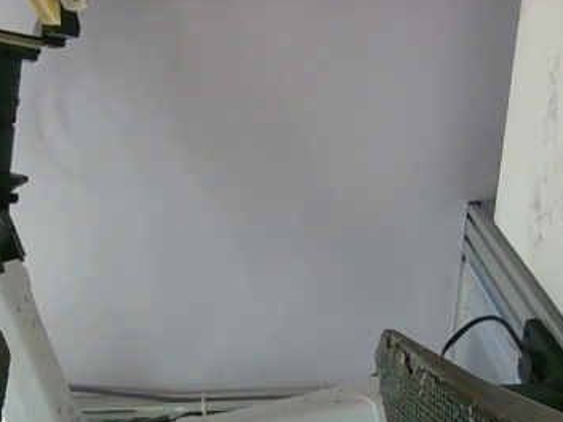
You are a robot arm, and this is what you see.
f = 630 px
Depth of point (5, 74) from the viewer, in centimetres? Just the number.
48.7

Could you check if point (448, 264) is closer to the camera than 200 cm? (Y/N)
Y

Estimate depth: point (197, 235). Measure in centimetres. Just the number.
79.2

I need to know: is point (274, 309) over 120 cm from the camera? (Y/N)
N

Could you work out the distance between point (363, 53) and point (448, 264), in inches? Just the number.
11.8

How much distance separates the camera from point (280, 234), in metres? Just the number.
0.799

